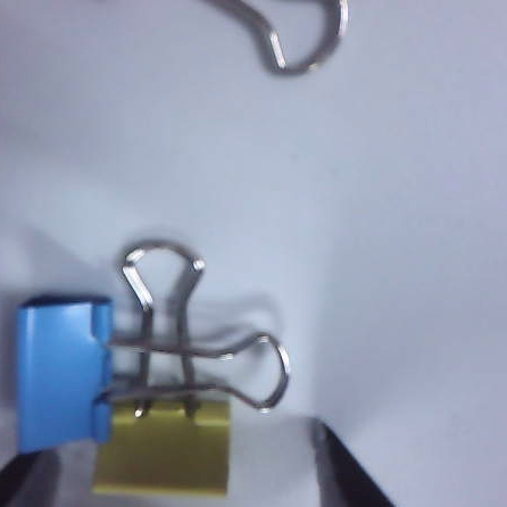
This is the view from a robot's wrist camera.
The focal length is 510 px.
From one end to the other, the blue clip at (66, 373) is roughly 0.026 metres.
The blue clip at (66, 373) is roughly 0.016 metres across.
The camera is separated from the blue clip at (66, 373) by 0.092 metres.
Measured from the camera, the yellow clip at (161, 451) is 0.097 metres away.
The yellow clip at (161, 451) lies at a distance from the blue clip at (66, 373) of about 0.023 metres.
